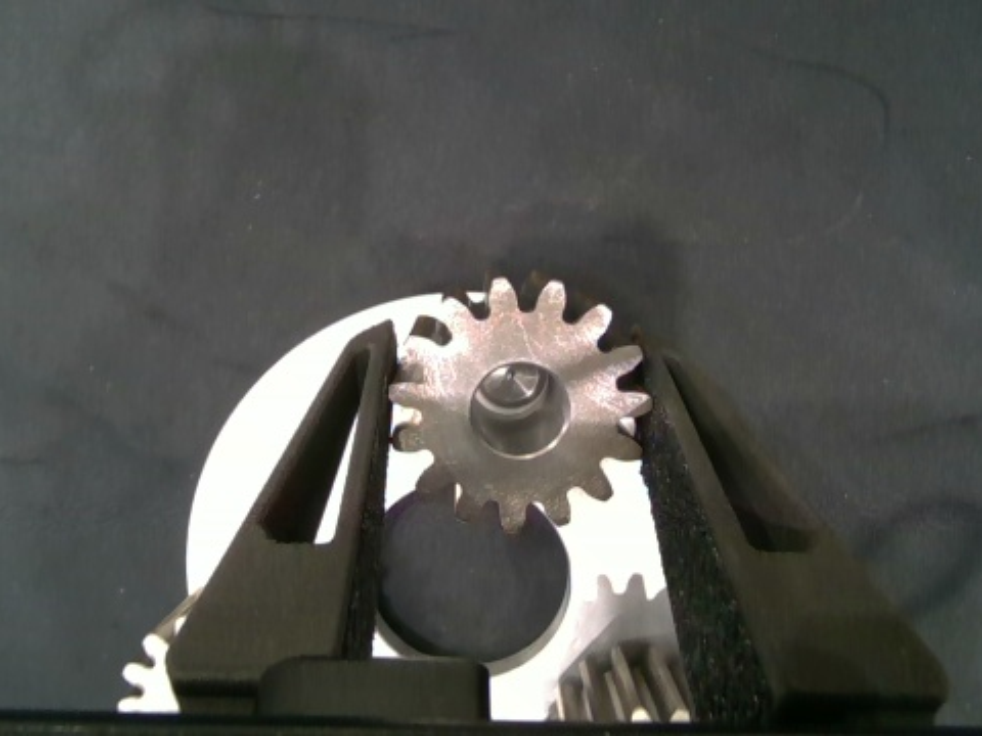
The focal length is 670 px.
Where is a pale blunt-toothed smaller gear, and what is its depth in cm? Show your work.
Position in the image: (547, 442)
Endpoints: (504, 282), (535, 504)
Span in the image = √((535 - 504)² + (504 - 282)²) = 224 px
Actual span ≈ 3.5 cm
Distance from the camera = focal length × actual span / span in the image = 670 × 3.5 / 224 = 10.5 cm
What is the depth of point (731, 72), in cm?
15.5
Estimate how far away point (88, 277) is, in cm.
16.7
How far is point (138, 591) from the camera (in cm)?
17.3
